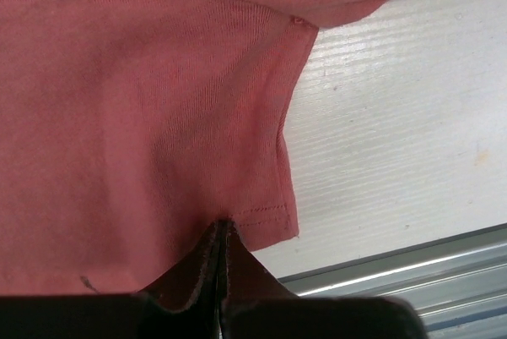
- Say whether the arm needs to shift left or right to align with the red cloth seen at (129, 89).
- left
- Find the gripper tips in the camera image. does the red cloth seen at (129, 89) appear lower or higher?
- higher
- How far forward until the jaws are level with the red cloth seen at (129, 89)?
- 0.020 meters
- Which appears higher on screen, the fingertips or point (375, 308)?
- the fingertips
